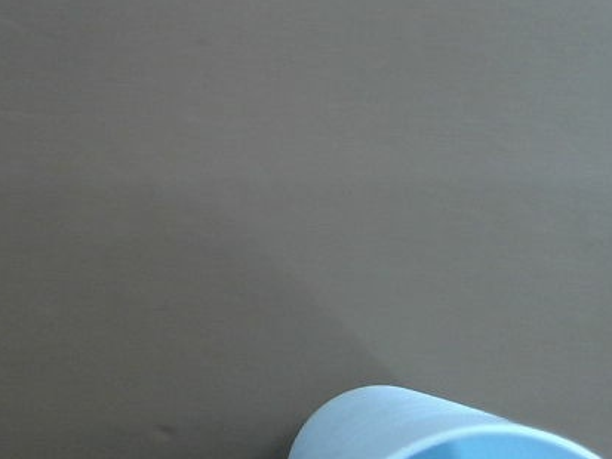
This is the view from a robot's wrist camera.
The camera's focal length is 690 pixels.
Question: distance camera the spot at pixel <597, 215>
I need it in cm. Just the number.
Answer: 23.5

Question: Measure the spot at pixel <251, 335> to the spot at pixel <52, 108>, straight line. I need it in cm. Just the number.
Answer: 9.4

Question: What's the 3D distance the spot at pixel <168, 231> to the spot at pixel <474, 367>? I need it in cm. Just the number.
Answer: 10.7

Question: i need the depth for the spot at pixel <474, 367>
I need it in cm. Just the number.
Answer: 22.9

Question: Depth to the spot at pixel <251, 335>, please. I need it in cm. Just the number.
Answer: 21.7

Question: What's the depth to the spot at pixel <52, 108>? I need it in cm. Just the number.
Answer: 20.6

Question: what's the real distance the spot at pixel <597, 215> to the spot at pixel <258, 376>
I need it in cm. Just the number.
Answer: 12.3

